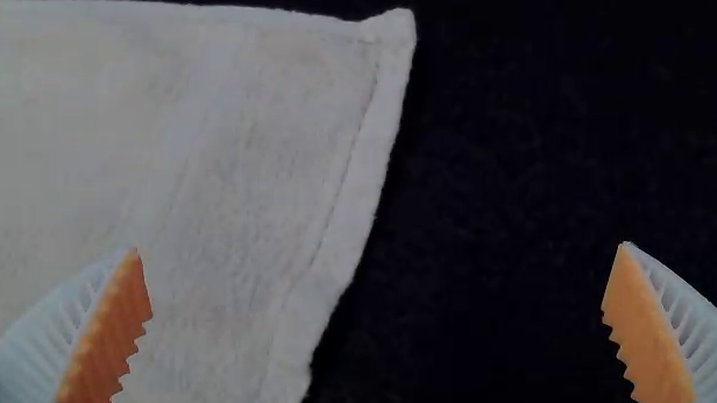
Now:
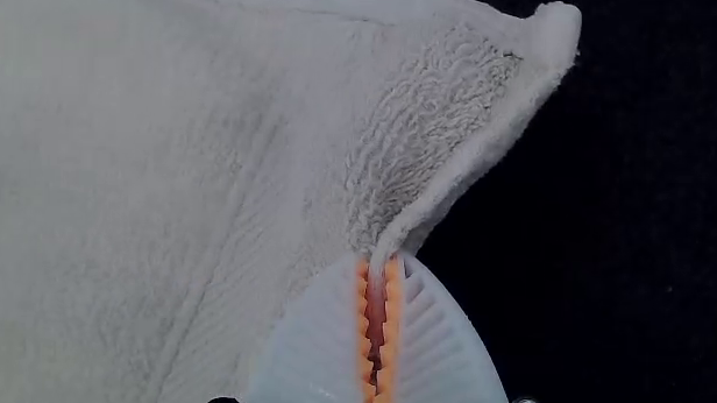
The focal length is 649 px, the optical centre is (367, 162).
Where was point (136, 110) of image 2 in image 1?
[85, 90]
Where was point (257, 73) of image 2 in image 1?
[166, 56]
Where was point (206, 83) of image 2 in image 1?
[133, 66]
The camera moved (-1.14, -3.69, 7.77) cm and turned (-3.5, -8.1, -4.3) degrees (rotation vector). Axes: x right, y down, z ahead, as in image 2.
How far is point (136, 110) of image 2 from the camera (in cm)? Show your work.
Match in image 1: (85, 90)
Lens distortion: too large to triangulate
Depth by eye ≈ 17.4 cm
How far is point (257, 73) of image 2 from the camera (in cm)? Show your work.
Match in image 1: (166, 56)
Lens distortion: too large to triangulate
Depth by eye ≈ 16.4 cm
